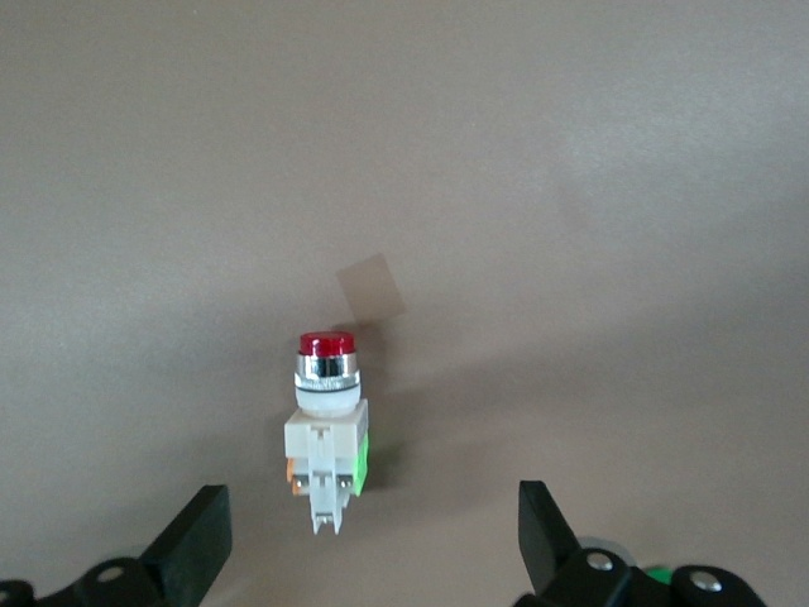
Input: Based on the hand-eye camera, up or down to aim at the red button?
Output: Up.
Input: Does the TCP fall short of the red button after 24 mm along its heading?
Output: Yes.
Input: What side-to-side motion aligns the claw with the red button?
Output: Left: 26 mm.
